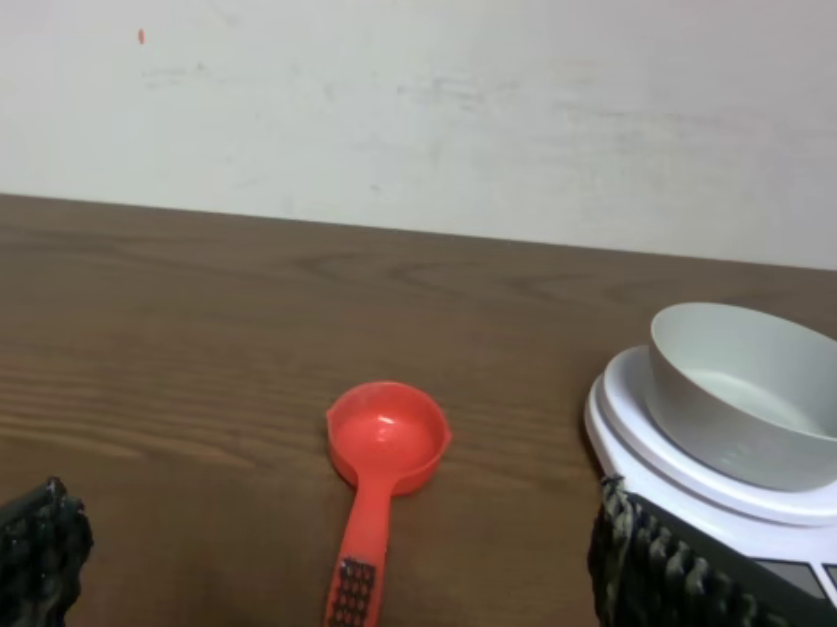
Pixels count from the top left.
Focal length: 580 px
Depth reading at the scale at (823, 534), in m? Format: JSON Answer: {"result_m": 0.282}
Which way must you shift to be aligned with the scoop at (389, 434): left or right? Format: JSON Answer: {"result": "right"}
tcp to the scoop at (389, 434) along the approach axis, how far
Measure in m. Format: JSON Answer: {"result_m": 0.195}
